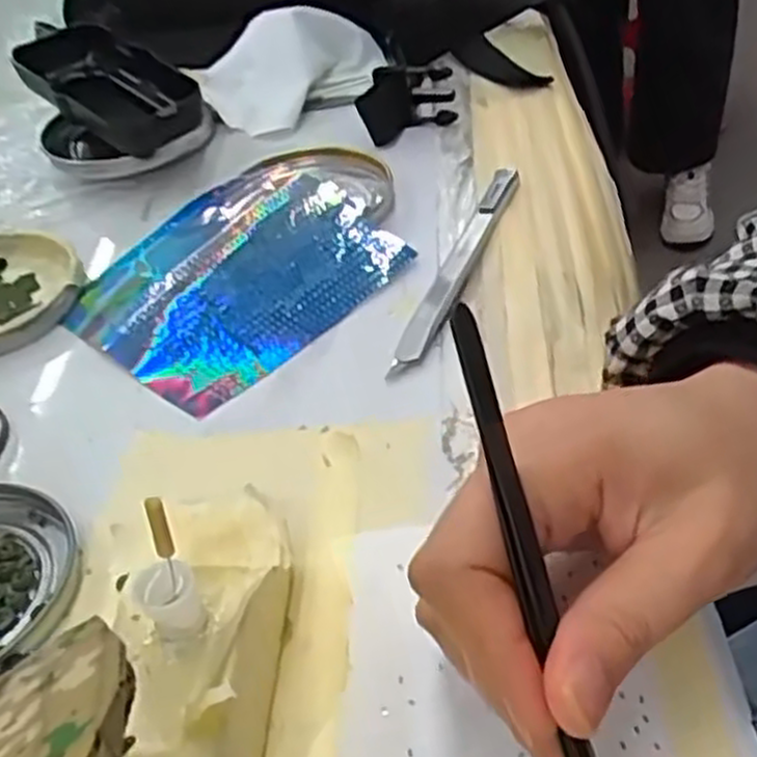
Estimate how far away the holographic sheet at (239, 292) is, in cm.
35.6
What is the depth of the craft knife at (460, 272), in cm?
35.1
